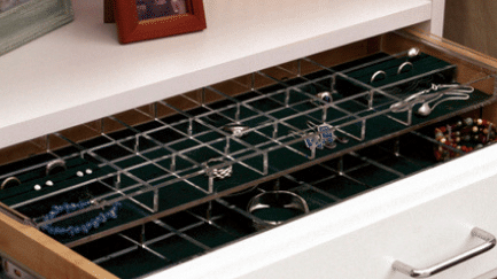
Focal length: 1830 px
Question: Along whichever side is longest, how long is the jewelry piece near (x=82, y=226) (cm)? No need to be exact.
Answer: 8 cm.

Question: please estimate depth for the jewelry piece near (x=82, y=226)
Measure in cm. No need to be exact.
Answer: 163 cm.

